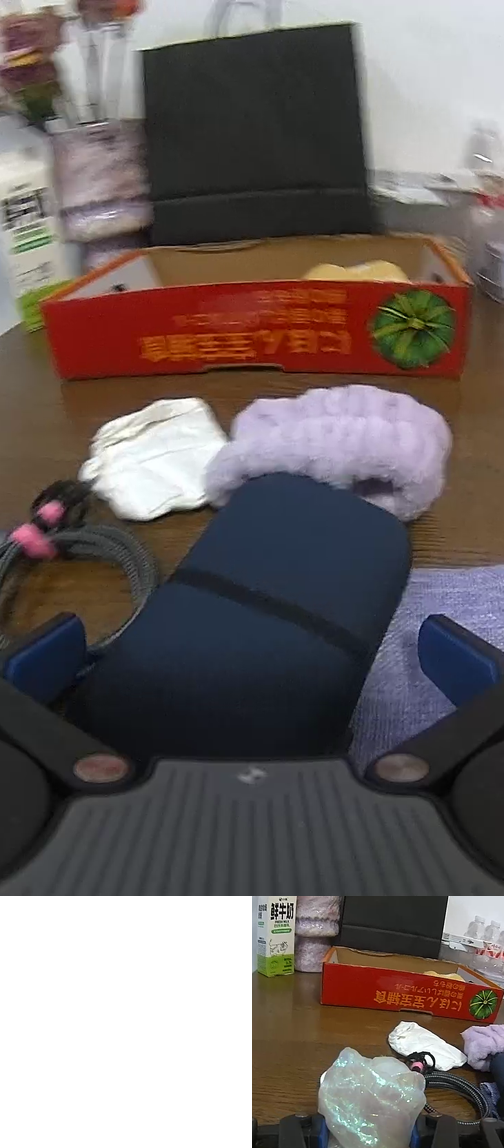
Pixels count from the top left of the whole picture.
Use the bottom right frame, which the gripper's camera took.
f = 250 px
Please tell me the depth of the iridescent crumpled wrap located at x=371, y=1108 as seen from the camera.
[1] 18.7cm
[2] 10.9cm
[3] 6.3cm
=> 2
Please tell me the depth of the milk carton located at x=275, y=931 as seen from the camera.
[1] 49.8cm
[2] 90.8cm
=> 1
Please tell me the depth of the spot at x=408, y=901 as seen from the camera.
[1] 88.9cm
[2] 140.9cm
[3] 35.3cm
[4] 56.0cm
=> 4
Please tell me the depth of the spot at x=389, y=964 as seen from the camera.
[1] 60.4cm
[2] 37.0cm
=> 1
Please tell me the depth of the spot at x=468, y=1039 as seen from the camera.
[1] 6.8cm
[2] 3.3cm
[3] 28.8cm
[4] 14.0cm
=> 3
Please tell me the depth of the spot at x=386, y=1001 as seen from the camera.
[1] 40.8cm
[2] 19.7cm
=> 1
